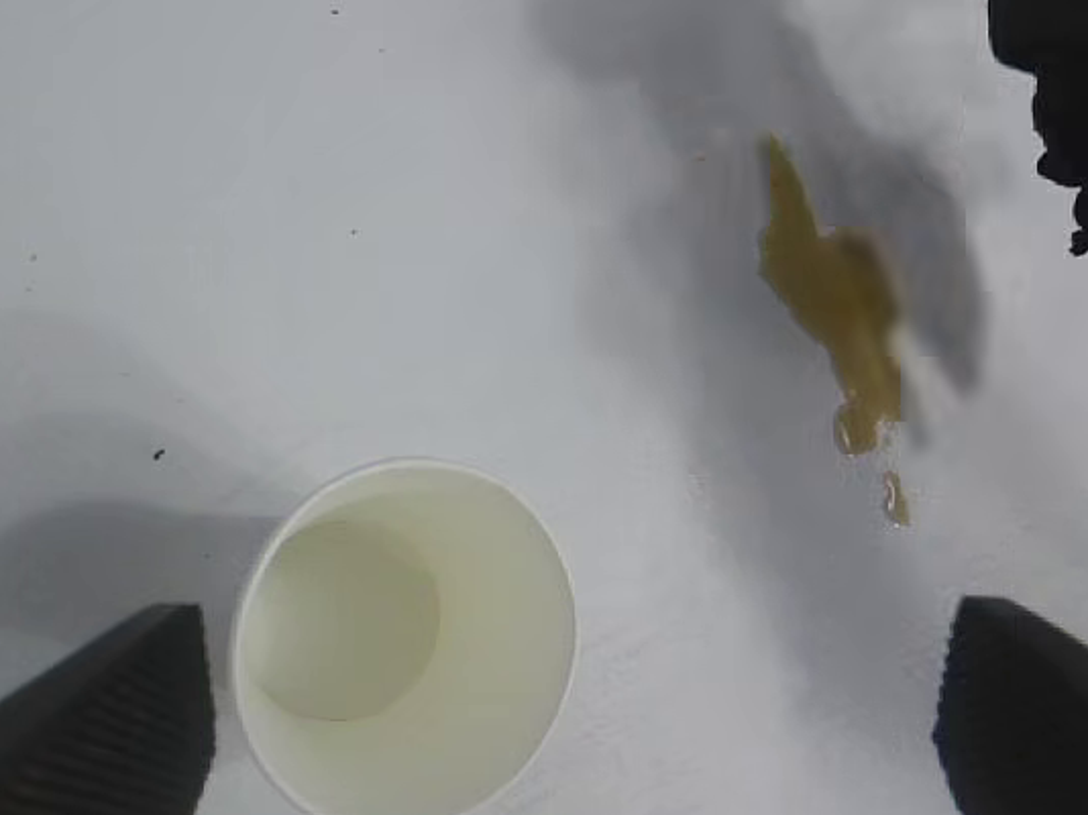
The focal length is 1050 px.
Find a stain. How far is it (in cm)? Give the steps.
Pixel: (830, 280)
Edges: (766, 144), (892, 427)
Apparent size = sqrt((892 - 766)**2 + (427 - 144)**2) = 310 px
Actual size ~ 10.8 cm
Depth = focal length * actual size / apparent size = 1050 * 10.8 / 310 = 36.6 cm
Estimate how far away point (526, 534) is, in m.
0.249
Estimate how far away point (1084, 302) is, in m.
0.417
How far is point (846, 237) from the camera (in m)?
0.372
